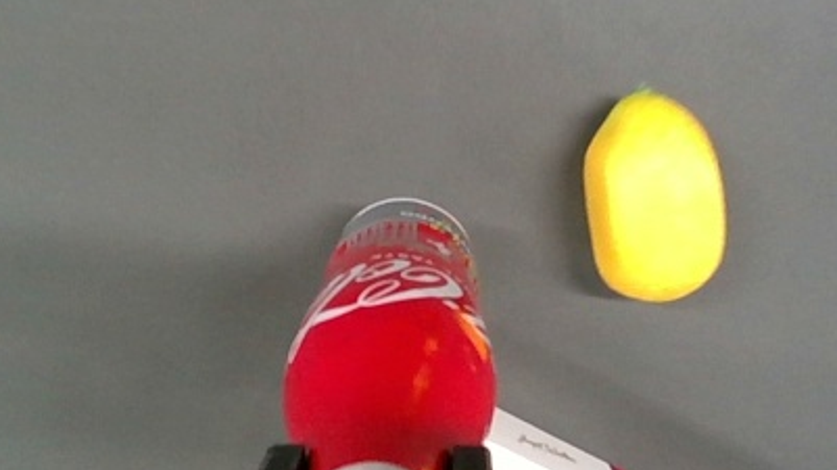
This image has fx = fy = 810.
Input: If the true camera distance of the lemon were mistakenly recorded as the distance of the bottle near <389, 379>, would the recorded value for the bottle near <389, 379> be too low or too high?
Output: Too high
Input: Relative to the lemon, does the bottle near <389, 379> belong to the background or the foreground of the shot?
Output: The foreground
Input: Should I tell a person facing the camera to turn to their right from the lemon to find the bottle near <389, 379>?
Output: Yes
Input: On a slide of this picture viewed from its printed side, which way from the bottle near <389, 379> is the lemon, left or right?
Output: Right
